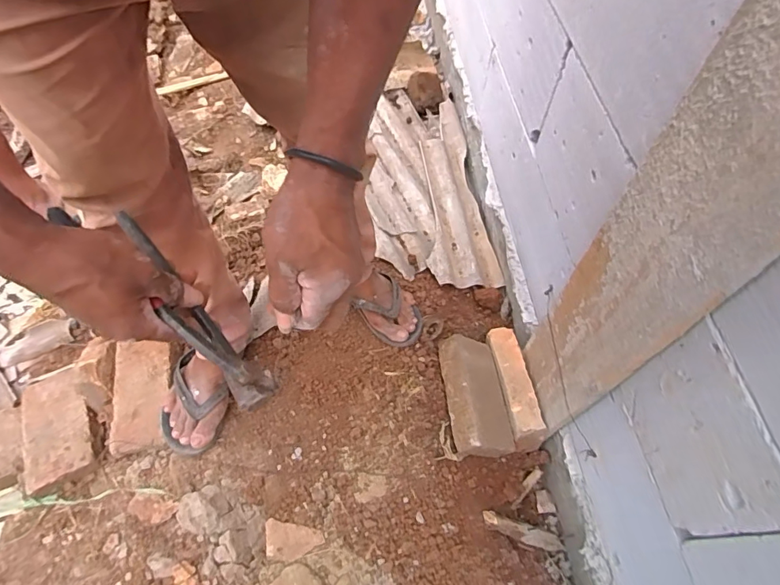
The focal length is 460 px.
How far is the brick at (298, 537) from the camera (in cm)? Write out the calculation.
Edges: (264, 528), (325, 542)
Actual size ≈ 8.9 cm
Size in the image = √((325 - 264)² + (542 - 528)²) = 63 px
Depth = focal length · actual size / size in the image = 460 · 8.9 / 63 = 65.0 cm
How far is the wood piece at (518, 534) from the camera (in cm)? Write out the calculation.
Edges: (483, 519), (563, 547)
Actual size ≈ 13.8 cm
Size in the image = √((563 - 483)² + (547 - 519)²) = 85 px
Depth = focal length · actual size / size in the image = 460 · 13.8 / 85 = 74.7 cm
